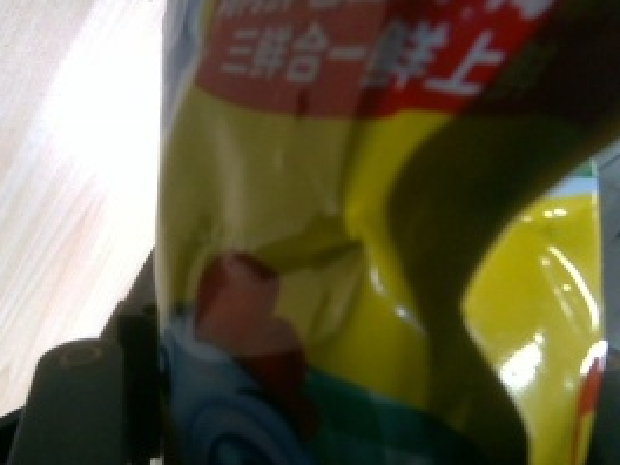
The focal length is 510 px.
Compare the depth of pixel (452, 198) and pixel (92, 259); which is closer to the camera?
pixel (452, 198)
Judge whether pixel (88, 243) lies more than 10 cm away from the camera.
Yep
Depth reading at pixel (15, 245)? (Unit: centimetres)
22.6
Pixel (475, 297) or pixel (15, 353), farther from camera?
pixel (15, 353)
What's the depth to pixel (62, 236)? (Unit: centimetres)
25.3
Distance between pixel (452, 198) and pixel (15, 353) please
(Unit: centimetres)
26.4
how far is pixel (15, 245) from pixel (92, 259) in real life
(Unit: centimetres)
5.6
